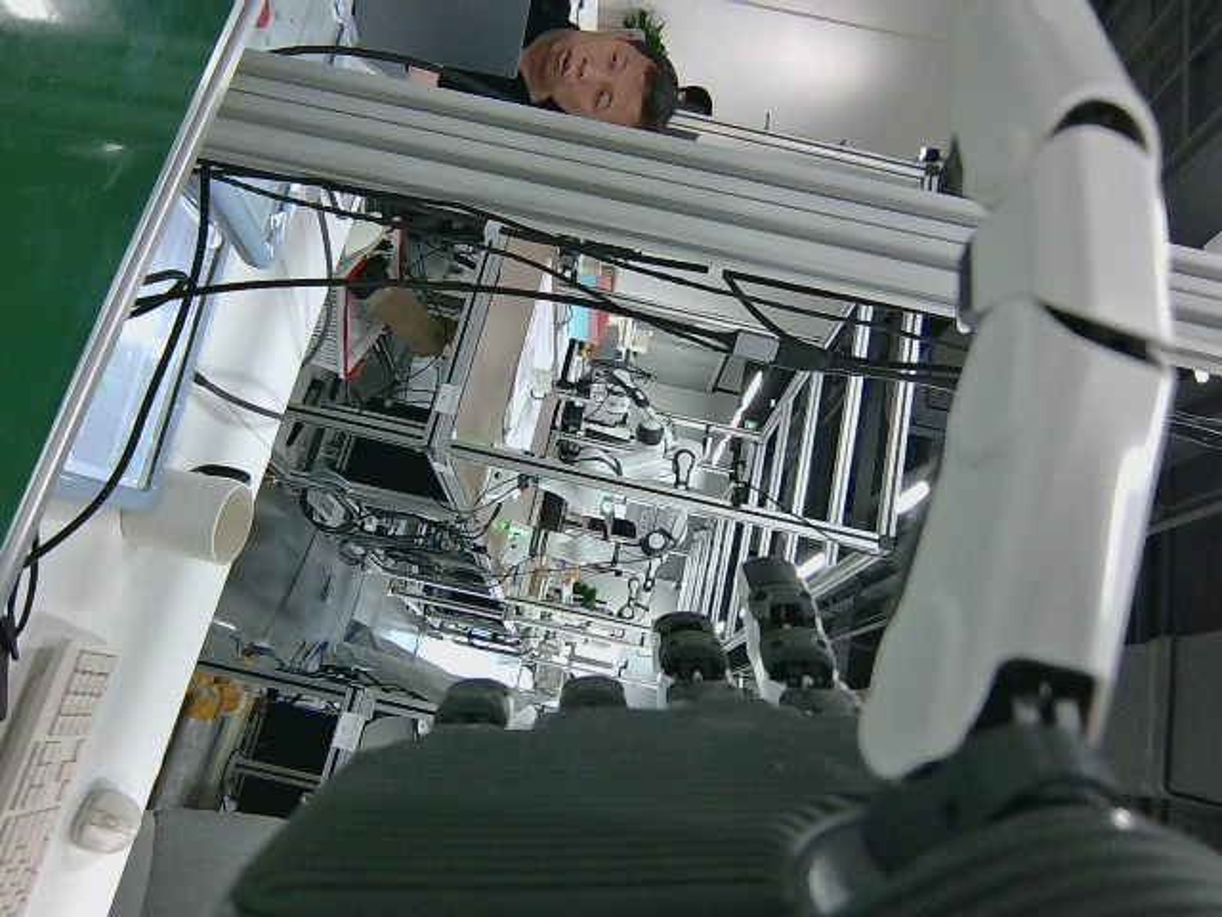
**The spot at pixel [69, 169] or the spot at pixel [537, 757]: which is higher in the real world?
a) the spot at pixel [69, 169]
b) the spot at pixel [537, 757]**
b) the spot at pixel [537, 757]

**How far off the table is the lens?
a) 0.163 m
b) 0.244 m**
a) 0.163 m

